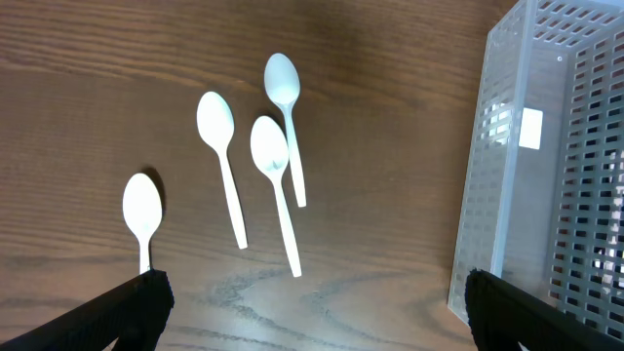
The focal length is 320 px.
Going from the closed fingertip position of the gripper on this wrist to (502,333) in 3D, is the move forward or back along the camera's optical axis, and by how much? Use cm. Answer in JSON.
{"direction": "back", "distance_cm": 2.0}

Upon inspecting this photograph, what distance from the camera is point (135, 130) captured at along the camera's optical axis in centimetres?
33.0

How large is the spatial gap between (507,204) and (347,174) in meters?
0.151

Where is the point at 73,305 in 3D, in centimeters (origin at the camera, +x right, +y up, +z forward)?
(-24.0, -12.9, 31.2)

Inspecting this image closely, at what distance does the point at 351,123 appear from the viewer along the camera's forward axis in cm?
34.7

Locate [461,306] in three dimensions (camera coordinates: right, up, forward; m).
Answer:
(0.146, -0.129, 0.312)

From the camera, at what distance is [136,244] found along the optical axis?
0.321 meters

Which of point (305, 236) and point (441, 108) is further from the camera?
point (441, 108)

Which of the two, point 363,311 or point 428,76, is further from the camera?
point 428,76

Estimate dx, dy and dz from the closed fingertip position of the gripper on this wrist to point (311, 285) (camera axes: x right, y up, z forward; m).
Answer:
(-0.002, -0.080, 0.234)

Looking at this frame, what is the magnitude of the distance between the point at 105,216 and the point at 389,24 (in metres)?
0.370

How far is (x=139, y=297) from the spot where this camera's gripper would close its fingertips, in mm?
47

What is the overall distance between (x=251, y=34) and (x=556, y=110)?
354 mm

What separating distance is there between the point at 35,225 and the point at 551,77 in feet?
1.898

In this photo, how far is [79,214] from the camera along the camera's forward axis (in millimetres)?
319

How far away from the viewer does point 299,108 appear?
344 millimetres

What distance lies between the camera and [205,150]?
33.3 centimetres

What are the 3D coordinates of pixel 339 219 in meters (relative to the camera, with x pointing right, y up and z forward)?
(0.027, -0.046, 0.337)

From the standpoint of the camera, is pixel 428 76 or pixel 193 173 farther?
pixel 428 76

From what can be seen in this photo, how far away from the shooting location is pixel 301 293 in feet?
1.076

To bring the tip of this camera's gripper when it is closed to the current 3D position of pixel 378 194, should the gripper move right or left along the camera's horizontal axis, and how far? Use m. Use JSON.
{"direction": "right", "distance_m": 0.070}

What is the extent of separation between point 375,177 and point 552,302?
232 millimetres

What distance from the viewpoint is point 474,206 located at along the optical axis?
31.8cm

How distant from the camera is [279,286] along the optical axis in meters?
0.327

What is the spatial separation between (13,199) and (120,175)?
0.107 m
